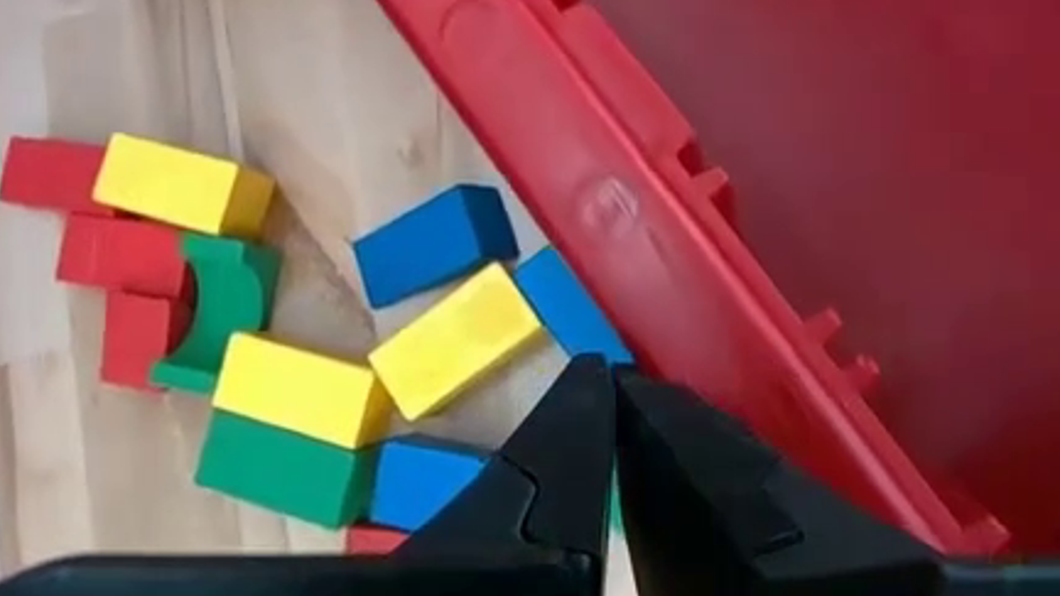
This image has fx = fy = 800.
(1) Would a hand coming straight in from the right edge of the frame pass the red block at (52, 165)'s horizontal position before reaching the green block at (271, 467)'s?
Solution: no
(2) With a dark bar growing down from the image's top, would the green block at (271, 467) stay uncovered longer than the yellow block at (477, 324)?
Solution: yes
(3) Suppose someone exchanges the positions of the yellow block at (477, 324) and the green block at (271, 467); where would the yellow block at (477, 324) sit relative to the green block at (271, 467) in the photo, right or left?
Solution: left
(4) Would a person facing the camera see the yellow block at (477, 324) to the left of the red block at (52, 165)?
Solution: yes
